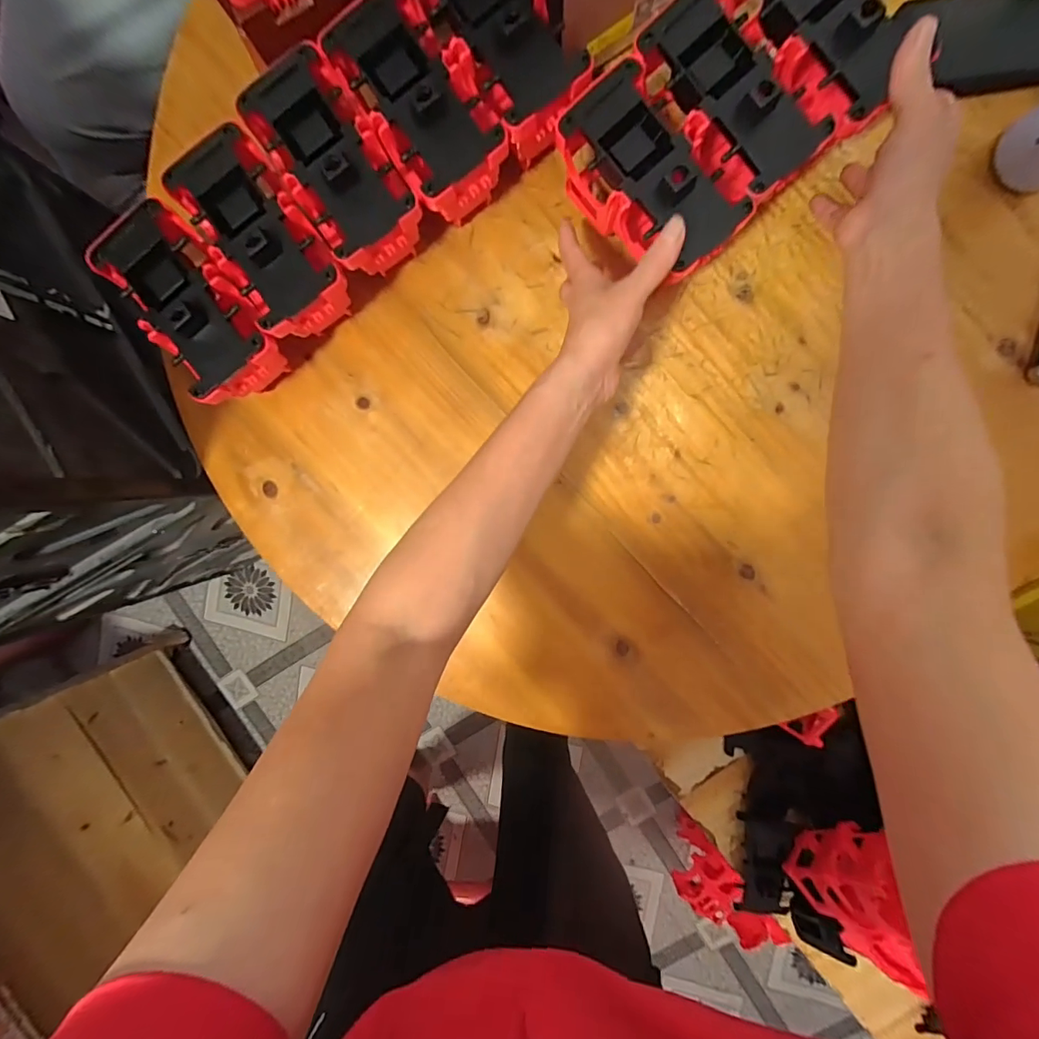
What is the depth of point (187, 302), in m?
0.381
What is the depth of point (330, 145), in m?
0.362
